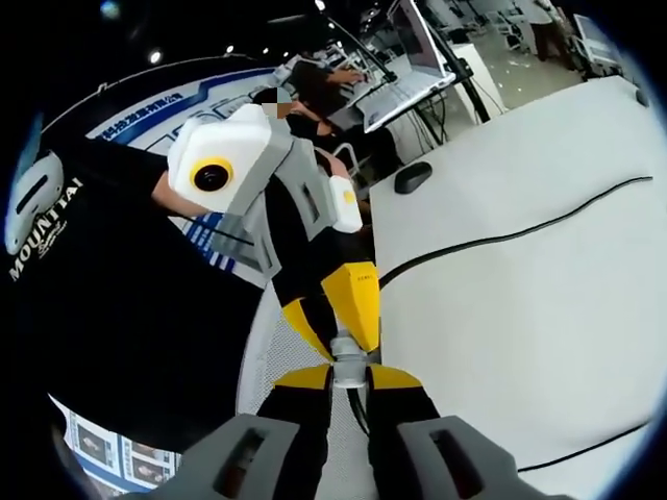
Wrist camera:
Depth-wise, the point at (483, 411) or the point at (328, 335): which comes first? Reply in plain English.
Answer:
The point at (328, 335) sits closer.
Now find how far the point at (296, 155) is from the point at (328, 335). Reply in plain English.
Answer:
Approximately 4.3 inches.
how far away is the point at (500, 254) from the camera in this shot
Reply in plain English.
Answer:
Its depth is about 9.8 inches.
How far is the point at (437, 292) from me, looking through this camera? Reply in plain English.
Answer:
The depth is 11.6 inches.
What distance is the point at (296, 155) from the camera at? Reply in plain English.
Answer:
The point at (296, 155) sits about 4.6 inches away.
